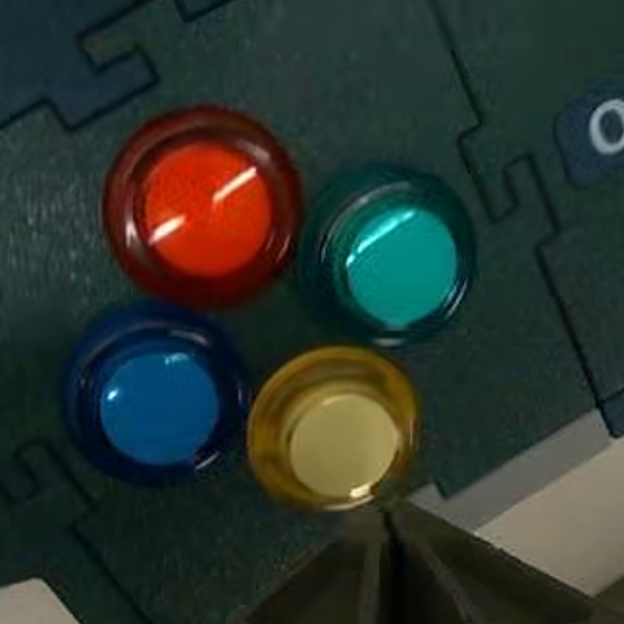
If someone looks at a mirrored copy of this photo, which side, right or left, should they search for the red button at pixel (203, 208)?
Right.
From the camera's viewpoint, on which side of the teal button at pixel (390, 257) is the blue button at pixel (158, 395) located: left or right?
Left.
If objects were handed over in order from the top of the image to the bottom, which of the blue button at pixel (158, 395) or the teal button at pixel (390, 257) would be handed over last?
The blue button.
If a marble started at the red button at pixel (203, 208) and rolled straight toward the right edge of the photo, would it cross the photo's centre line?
Yes.
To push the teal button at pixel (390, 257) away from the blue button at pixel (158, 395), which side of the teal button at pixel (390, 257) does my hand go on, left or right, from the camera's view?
Left.
